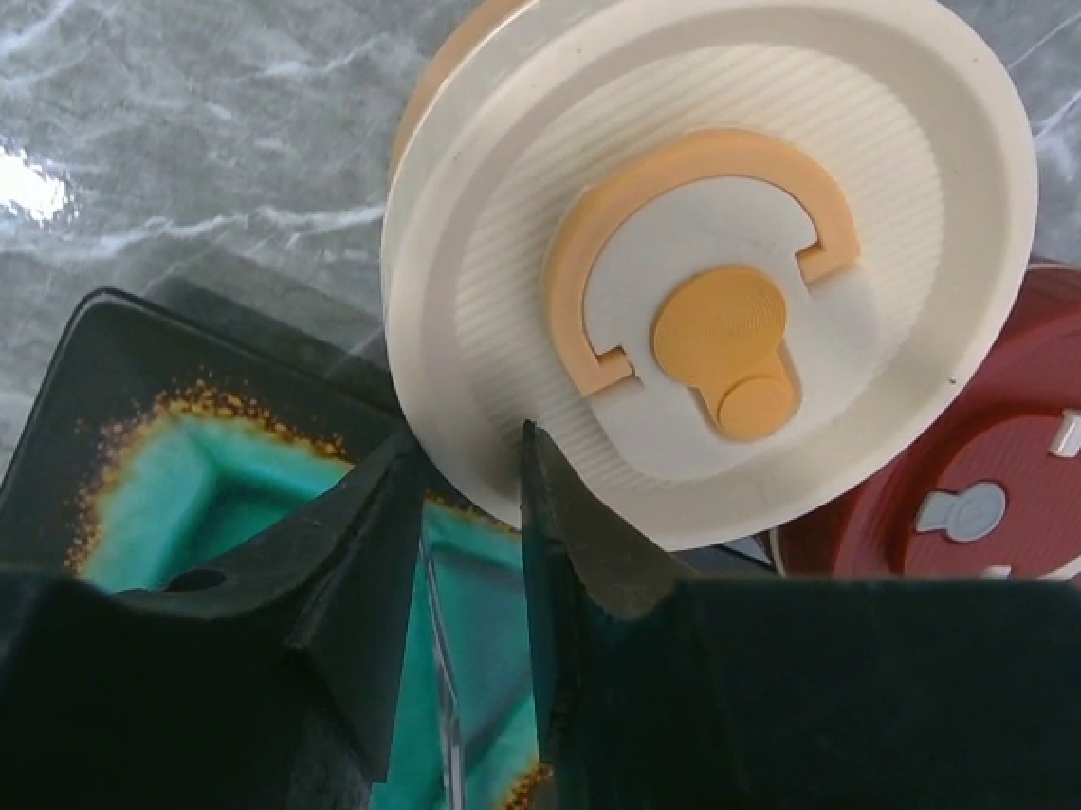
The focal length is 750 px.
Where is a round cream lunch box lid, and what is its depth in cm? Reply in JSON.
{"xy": [630, 55], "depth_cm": 11.1}
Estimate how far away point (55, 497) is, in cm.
17.3
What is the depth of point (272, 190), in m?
0.17
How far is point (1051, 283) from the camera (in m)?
0.16
